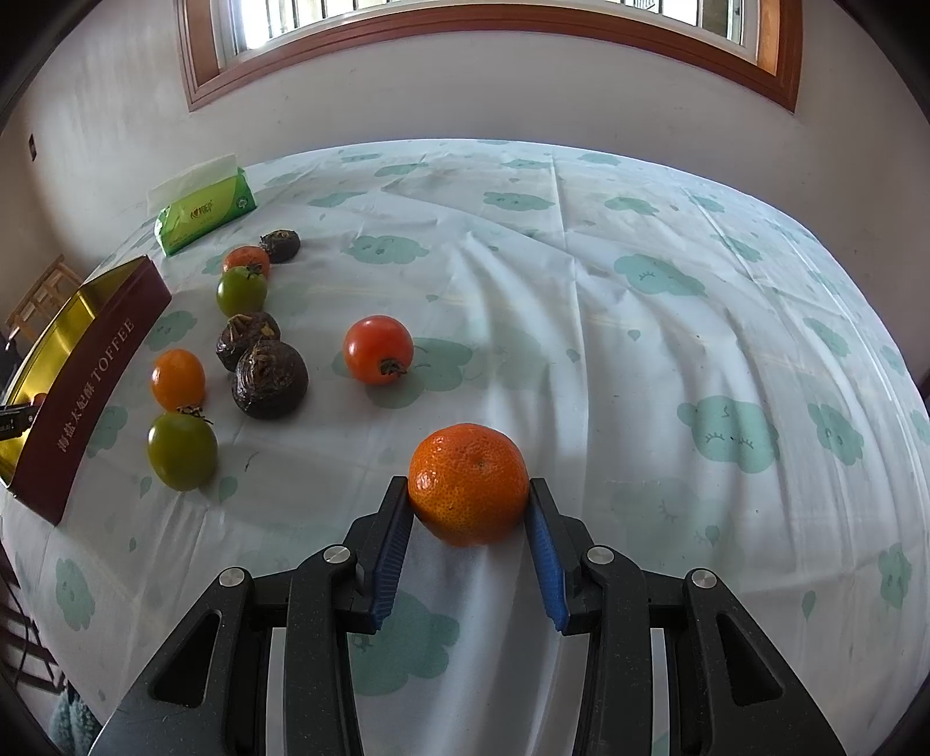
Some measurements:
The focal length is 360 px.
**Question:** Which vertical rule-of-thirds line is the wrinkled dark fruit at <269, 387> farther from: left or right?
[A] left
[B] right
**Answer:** B

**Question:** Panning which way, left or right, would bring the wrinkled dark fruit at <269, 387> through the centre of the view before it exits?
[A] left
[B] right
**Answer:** A

